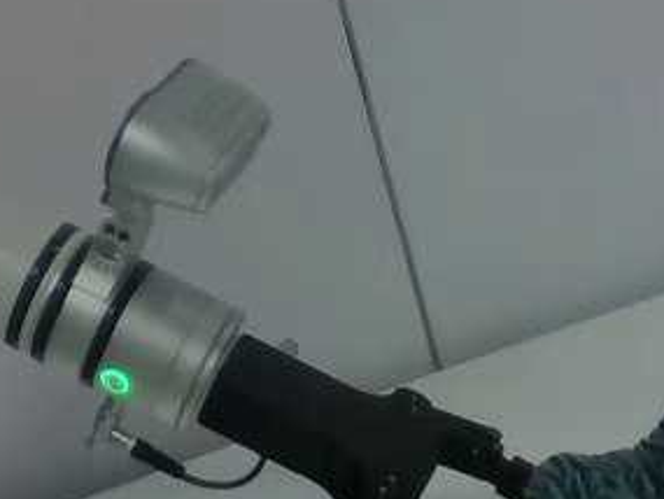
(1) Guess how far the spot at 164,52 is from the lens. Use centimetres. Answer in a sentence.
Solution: The camera sees the spot at 164,52 at a depth of 80.9 cm.
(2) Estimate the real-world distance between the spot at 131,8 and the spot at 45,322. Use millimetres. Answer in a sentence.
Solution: The real-world distance between the spot at 131,8 and the spot at 45,322 is approximately 316 mm.
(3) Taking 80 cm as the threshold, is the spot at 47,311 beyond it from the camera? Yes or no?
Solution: no
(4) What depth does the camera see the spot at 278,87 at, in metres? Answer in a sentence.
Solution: From the viewpoint of this photo, the spot at 278,87 is 0.831 m away.
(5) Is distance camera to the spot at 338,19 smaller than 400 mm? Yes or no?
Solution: no
